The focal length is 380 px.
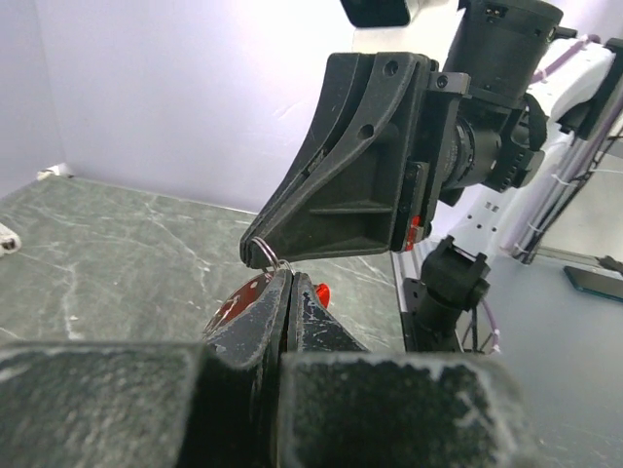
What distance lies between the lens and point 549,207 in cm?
72.1

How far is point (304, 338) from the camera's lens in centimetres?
8.4

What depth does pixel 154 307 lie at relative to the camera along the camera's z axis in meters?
0.530

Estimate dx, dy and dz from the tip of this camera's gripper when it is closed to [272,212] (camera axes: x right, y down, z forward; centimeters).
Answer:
(-1.9, -3.0, 2.7)

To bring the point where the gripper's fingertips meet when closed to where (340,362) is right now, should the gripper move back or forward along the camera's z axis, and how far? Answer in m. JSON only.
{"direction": "back", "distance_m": 0.114}

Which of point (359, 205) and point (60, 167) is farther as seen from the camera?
point (60, 167)

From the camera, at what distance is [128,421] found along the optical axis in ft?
0.102

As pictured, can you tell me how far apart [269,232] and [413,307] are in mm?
492

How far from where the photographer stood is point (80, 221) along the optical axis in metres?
0.660

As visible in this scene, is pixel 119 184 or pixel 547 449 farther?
pixel 119 184

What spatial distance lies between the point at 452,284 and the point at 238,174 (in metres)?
0.491

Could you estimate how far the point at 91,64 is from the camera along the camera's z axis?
0.708 m

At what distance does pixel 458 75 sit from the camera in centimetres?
17.9

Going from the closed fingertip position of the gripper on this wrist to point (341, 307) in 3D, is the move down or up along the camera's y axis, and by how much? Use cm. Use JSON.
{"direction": "down", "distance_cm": 9.2}

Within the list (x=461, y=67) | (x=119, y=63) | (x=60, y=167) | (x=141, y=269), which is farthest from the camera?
(x=60, y=167)

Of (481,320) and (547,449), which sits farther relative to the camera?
(481,320)

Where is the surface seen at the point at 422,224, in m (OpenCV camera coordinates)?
(0.062, -0.006, 0.209)

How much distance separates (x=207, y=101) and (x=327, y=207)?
24.74 inches

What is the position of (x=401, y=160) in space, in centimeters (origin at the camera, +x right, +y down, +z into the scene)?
(4.6, -3.9, 19.3)

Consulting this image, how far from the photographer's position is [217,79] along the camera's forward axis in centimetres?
70.6

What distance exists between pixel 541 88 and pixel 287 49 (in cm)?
45.2

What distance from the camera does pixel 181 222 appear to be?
2.334ft

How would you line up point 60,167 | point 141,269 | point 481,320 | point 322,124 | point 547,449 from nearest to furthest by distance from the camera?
point 322,124 < point 547,449 < point 141,269 < point 481,320 < point 60,167

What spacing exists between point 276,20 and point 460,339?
604 millimetres

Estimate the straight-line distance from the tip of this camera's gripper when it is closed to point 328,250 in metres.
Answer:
0.048

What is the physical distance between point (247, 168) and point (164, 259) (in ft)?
0.899

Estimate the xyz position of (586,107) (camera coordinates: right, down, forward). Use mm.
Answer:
(322, -150, 440)
